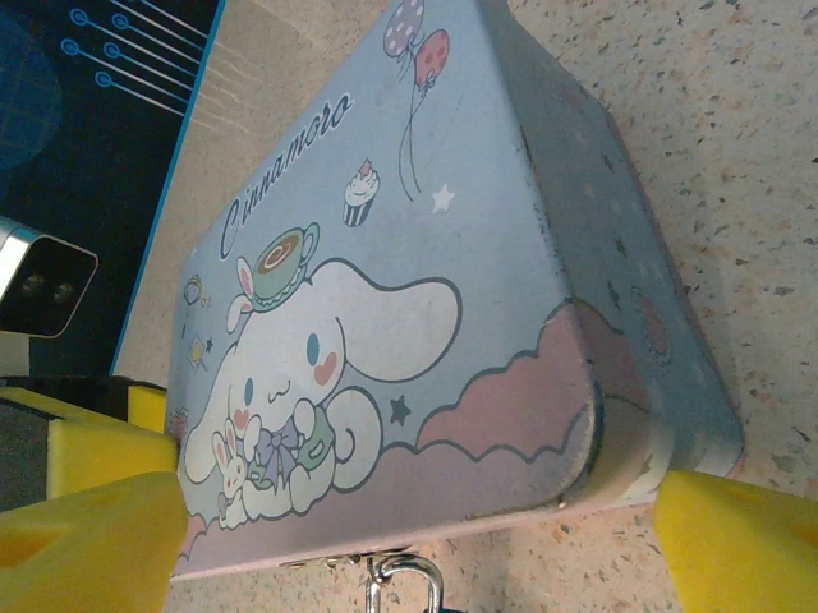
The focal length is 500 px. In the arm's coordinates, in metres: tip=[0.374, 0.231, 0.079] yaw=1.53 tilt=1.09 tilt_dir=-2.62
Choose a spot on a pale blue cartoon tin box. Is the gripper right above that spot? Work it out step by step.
Pale blue cartoon tin box: at (436, 341)
Spot straight below the gripper: (418, 497)
Offset right in the picture ≈ 0.012 m
Offset up in the picture ≈ 0.026 m
Picture right, in the arm's axes = (cos(yaw), sin(yaw)) = (cos(1.53), sin(1.53)) = (0.041, 0.999)
Picture up, in the arm's axes = (-sin(yaw), cos(yaw)) = (-0.999, 0.041)
Move = offset right × picture right + offset up × picture up = 0.012 × (0.041, 0.999) + 0.026 × (-0.999, 0.041) = (-0.025, 0.013) m
Target = tip + move = (0.374, 0.231) + (-0.025, 0.013) = (0.349, 0.244) m
Length of the move = √((-0.025)² + 0.013²) = 0.028 m
Lined up (within 0.02 m)? 0.028 ≥ 0.02, so no
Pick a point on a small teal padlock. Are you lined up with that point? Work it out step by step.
Small teal padlock: at (404, 562)
Spot straight below the gripper: (418, 497)
Offset right in the picture ≈ -0.036 m
Offset up in the picture ≈ -0.014 m
Picture right, in the arm's axes = (cos(yaw), sin(yaw)) = (cos(1.53), sin(1.53)) = (0.041, 0.999)
Picture up, in the arm's axes = (-sin(yaw), cos(yaw)) = (-0.999, 0.041)
Move = offset right × picture right + offset up × picture up = -0.036 × (0.041, 0.999) + (-0.014) × (-0.999, 0.041) = (0.013, -0.037) m
Target = tip + move = (0.374, 0.231) + (0.013, -0.037) = (0.387, 0.194) m
Length of the move = √(0.013² + (-0.037)²) = 0.039 m
Lined up (within 0.02 m)? 0.039 ≥ 0.02, so no
